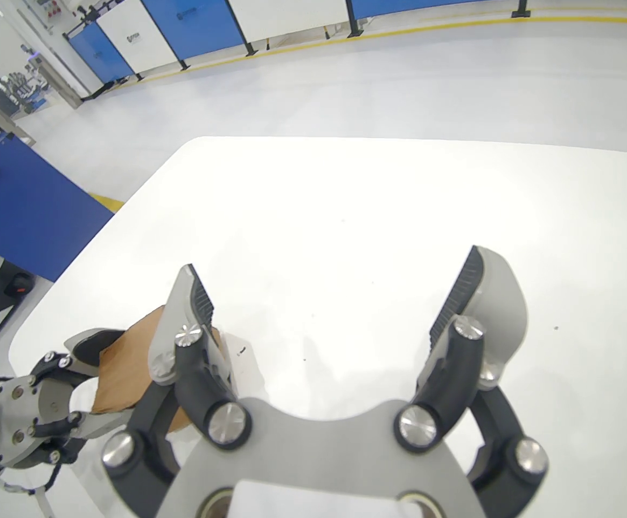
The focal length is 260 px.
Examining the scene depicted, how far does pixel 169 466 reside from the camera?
0.069 m

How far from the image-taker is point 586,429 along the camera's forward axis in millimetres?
179

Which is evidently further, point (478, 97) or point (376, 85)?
point (376, 85)

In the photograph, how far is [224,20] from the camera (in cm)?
324.9

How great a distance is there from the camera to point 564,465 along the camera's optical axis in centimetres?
17.4

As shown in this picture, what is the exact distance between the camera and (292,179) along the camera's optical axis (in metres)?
0.448

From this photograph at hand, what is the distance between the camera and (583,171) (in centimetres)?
29.1

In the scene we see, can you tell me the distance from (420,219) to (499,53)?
7.510 ft

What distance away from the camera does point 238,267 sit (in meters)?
0.375

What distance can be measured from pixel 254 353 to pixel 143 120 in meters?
4.074

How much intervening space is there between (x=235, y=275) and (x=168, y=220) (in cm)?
23.1

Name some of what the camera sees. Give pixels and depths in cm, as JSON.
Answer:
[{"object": "carton", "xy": [127, 365], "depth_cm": 23.1}]

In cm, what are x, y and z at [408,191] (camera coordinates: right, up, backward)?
(13.8, 9.5, -35.7)

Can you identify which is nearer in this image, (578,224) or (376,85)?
(578,224)

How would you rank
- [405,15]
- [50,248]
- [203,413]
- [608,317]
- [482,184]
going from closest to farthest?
1. [203,413]
2. [608,317]
3. [482,184]
4. [50,248]
5. [405,15]

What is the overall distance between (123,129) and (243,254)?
4.089m

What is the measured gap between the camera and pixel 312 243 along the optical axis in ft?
1.175

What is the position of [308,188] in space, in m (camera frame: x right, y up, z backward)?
(-0.002, 0.116, -0.422)
